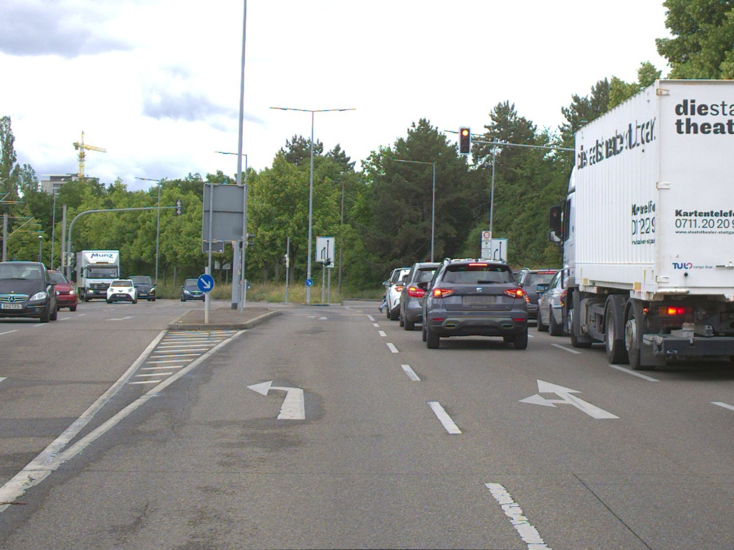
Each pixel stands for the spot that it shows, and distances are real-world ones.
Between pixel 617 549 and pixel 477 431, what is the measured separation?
218 inches

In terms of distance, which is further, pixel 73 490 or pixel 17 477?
pixel 17 477

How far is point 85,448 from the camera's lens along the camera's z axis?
1227 cm

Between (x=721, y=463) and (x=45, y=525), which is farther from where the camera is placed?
(x=721, y=463)

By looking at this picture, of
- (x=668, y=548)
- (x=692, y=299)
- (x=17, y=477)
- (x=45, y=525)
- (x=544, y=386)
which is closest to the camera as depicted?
(x=668, y=548)

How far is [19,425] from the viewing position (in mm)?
13968

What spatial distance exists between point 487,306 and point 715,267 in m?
7.16

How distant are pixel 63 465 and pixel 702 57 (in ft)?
126

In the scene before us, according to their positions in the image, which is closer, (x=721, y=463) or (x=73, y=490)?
(x=73, y=490)

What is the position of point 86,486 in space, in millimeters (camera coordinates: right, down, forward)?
(-1809, 1359, 10143)

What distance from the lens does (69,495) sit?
32.4ft

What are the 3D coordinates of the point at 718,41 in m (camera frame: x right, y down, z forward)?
(10.09, -6.68, 45.08)

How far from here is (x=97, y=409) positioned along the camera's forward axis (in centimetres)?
1538

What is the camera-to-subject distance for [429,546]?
831 cm

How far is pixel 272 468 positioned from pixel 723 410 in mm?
6139

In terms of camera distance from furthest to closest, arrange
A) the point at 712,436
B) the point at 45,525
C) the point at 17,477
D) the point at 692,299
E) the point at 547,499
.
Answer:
the point at 692,299 → the point at 712,436 → the point at 17,477 → the point at 547,499 → the point at 45,525

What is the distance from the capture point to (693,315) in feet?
64.2

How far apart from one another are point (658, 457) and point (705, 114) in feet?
26.1

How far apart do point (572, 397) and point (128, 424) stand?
5347mm

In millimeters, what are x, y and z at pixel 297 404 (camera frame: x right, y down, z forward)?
(-714, 1323, 16249)

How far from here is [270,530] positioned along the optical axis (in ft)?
28.5

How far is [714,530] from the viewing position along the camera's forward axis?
8702 mm

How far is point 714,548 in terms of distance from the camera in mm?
8101
